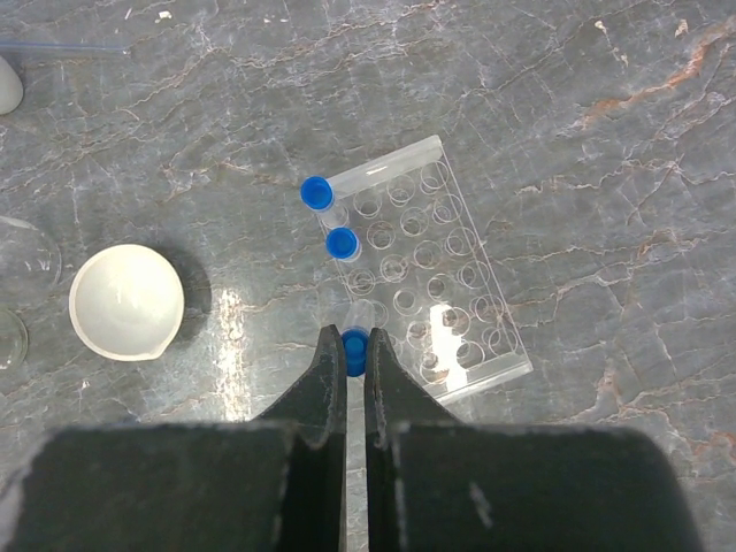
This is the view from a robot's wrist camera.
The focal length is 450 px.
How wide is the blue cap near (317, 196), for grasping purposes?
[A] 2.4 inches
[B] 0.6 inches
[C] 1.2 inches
[B] 0.6 inches
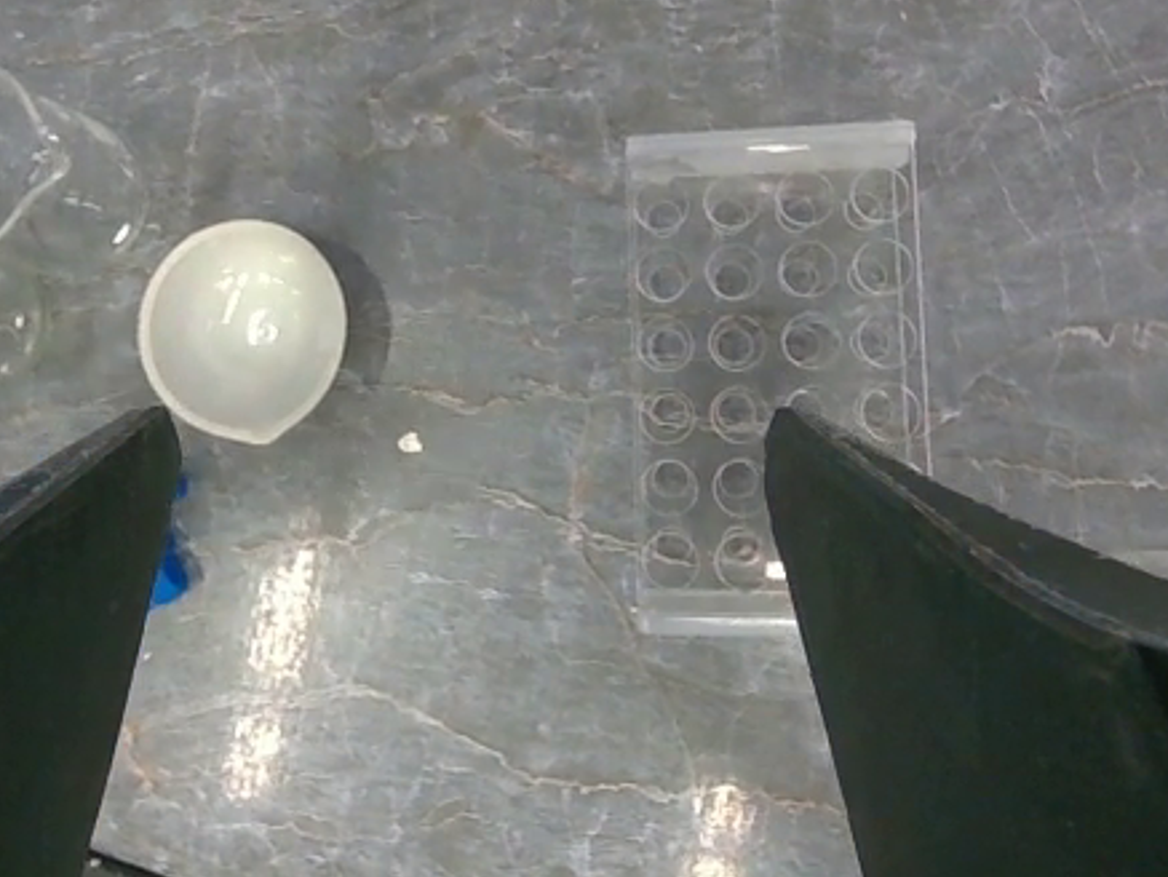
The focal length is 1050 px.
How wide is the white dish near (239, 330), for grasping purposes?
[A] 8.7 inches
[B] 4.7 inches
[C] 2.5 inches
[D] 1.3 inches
[C] 2.5 inches
